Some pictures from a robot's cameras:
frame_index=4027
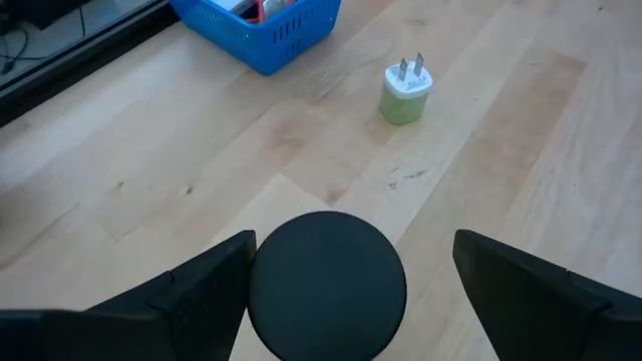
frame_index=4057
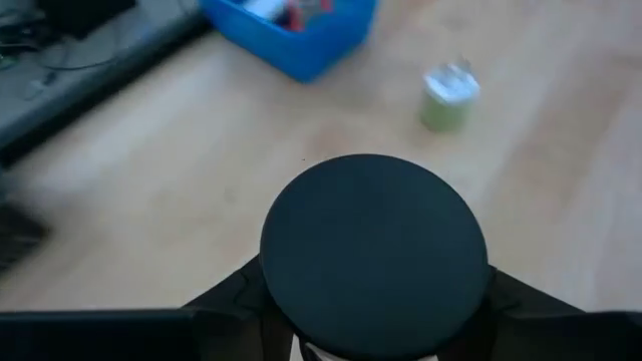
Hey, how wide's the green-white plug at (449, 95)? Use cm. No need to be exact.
3
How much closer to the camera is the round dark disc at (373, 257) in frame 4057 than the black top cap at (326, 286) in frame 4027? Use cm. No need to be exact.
2
